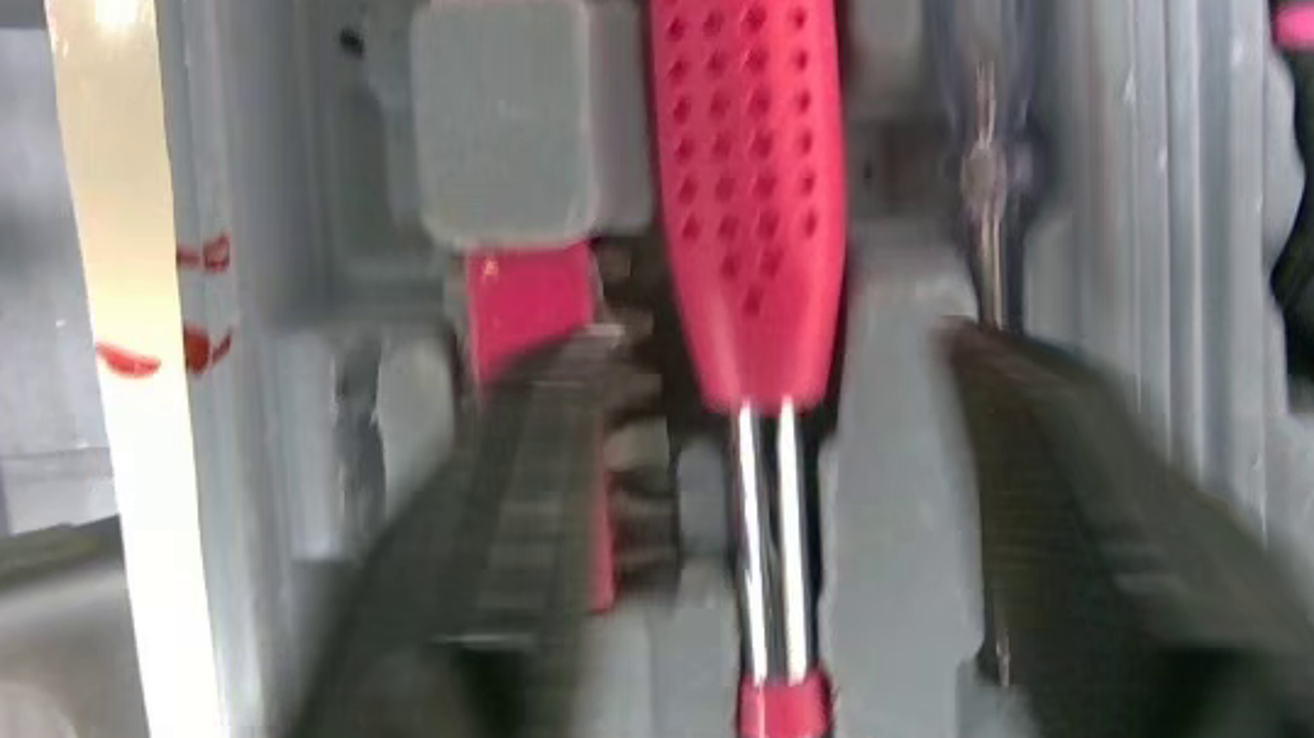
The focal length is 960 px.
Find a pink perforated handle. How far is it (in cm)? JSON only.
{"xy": [743, 45], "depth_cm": 10.9}
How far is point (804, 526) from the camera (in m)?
0.120
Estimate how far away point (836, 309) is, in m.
0.113
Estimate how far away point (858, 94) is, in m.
0.120
